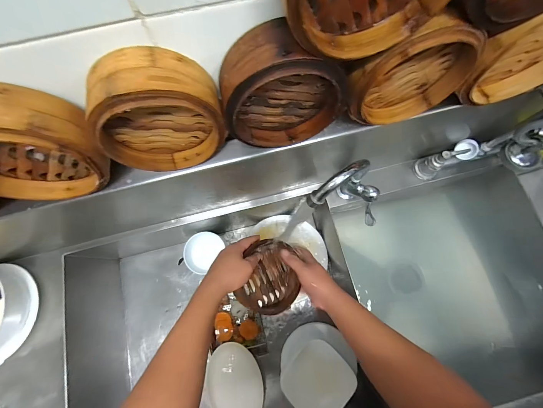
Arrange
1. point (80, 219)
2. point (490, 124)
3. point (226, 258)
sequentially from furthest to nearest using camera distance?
point (80, 219) → point (490, 124) → point (226, 258)

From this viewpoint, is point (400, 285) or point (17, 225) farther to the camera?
point (400, 285)

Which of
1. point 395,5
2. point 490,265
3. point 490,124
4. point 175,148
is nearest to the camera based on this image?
point 395,5

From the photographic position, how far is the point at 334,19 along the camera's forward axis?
219 mm

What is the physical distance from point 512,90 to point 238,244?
49.6cm

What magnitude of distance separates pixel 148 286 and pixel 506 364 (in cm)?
94.1

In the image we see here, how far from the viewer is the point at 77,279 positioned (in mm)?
565

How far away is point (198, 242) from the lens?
2.119 feet

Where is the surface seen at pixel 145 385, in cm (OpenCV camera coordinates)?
(-15.2, 21.9, 29.7)

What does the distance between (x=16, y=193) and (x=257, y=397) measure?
661mm

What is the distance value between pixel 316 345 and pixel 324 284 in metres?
0.208

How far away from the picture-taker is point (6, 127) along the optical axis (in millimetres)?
220

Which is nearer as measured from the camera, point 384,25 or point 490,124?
point 384,25

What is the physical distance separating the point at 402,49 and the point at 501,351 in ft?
2.492

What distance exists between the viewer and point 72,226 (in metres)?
0.593

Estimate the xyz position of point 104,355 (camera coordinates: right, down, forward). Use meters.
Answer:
(-0.396, 0.358, 0.583)

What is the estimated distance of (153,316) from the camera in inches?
26.96

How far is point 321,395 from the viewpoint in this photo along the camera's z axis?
0.549 metres

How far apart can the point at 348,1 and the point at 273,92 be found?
0.361 ft

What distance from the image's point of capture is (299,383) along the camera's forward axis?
555mm

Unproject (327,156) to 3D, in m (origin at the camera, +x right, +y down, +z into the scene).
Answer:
(0.122, -0.102, 0.530)

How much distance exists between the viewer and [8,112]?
0.735ft

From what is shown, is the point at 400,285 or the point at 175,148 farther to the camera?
the point at 400,285
